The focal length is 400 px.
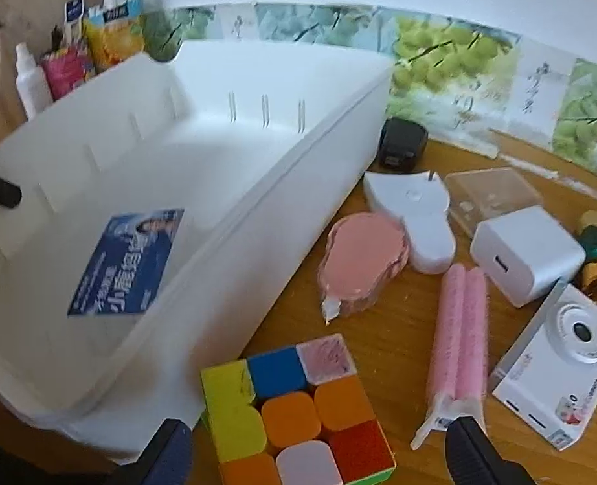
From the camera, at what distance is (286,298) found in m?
0.226

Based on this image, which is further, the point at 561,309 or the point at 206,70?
the point at 206,70

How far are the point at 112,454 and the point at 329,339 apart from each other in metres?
0.093

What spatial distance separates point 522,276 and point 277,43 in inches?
10.49

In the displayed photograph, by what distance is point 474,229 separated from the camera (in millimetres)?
264

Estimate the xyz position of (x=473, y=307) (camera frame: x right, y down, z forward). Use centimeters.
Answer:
(8.9, 3.1, 18.9)

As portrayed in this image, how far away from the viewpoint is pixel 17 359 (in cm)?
20.2

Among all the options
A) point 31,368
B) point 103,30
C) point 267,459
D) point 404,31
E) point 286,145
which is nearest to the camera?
point 267,459

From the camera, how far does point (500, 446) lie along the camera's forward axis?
0.509 ft

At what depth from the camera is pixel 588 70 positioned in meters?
0.304

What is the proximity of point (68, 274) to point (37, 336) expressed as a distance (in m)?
0.052

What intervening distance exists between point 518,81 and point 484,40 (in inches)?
2.25

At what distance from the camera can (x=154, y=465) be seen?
80 millimetres

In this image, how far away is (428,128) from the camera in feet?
1.198

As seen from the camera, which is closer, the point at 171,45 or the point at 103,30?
the point at 103,30

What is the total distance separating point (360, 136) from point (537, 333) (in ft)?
0.526

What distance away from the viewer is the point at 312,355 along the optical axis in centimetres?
13.9

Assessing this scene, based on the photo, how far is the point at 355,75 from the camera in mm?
305

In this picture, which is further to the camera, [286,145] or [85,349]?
[286,145]

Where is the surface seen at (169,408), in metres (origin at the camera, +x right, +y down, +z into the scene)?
(-0.050, 0.062, 0.138)

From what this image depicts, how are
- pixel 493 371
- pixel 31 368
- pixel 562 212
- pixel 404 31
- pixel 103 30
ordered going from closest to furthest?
pixel 493 371 → pixel 31 368 → pixel 562 212 → pixel 404 31 → pixel 103 30

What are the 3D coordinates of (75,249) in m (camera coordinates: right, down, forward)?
(-0.169, -0.001, 0.271)

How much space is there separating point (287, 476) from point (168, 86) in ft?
1.272
